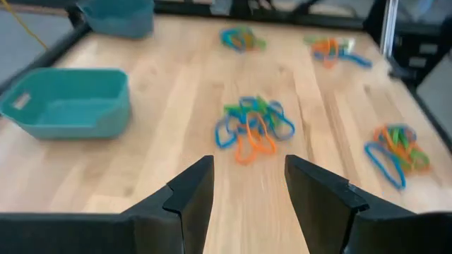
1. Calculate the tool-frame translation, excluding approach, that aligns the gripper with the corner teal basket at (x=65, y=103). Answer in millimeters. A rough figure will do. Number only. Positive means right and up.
-285, -34
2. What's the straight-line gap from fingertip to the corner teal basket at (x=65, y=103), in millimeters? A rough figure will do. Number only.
398
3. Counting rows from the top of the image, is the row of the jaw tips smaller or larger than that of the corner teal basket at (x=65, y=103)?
larger
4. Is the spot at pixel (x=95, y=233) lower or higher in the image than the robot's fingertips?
lower
